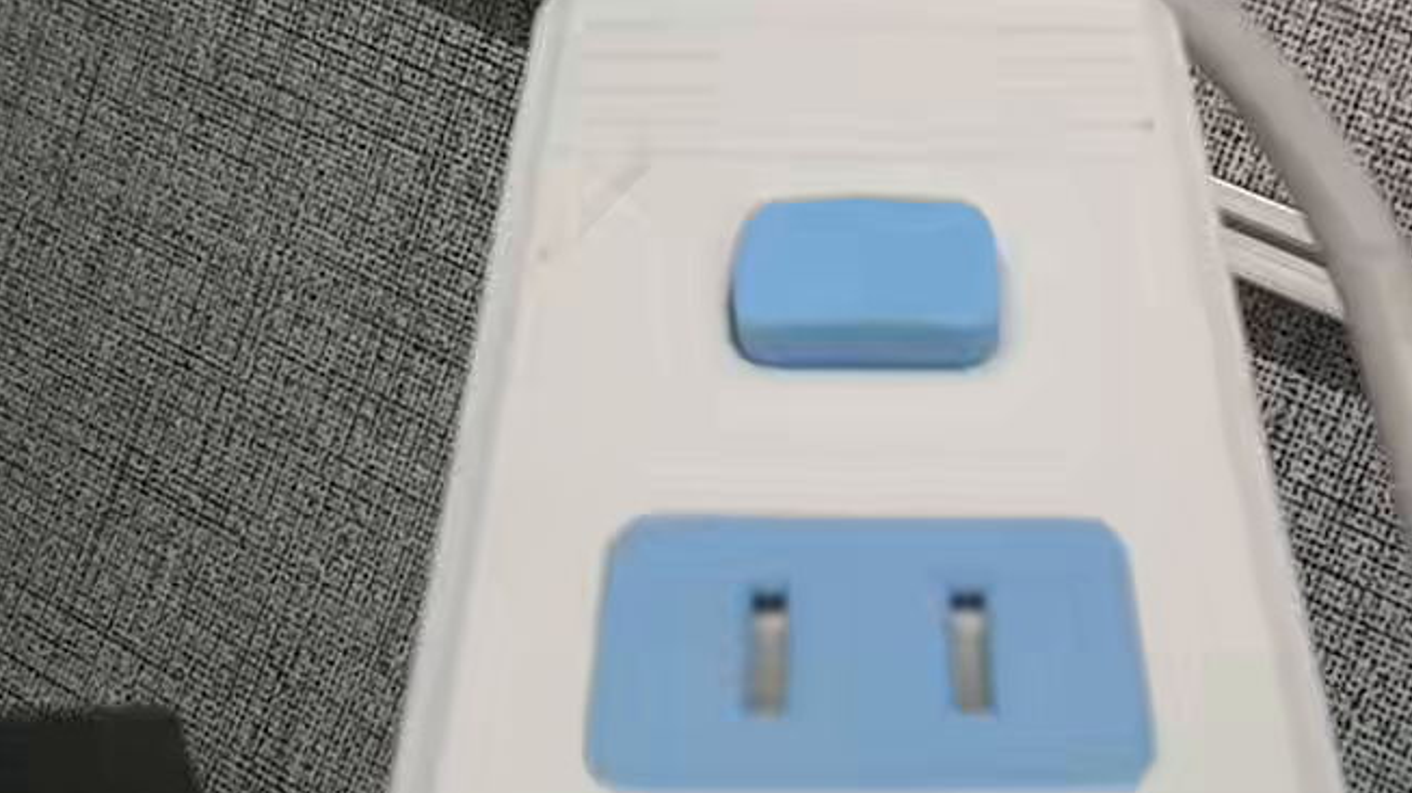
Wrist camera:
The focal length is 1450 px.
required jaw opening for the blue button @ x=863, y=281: 12 mm
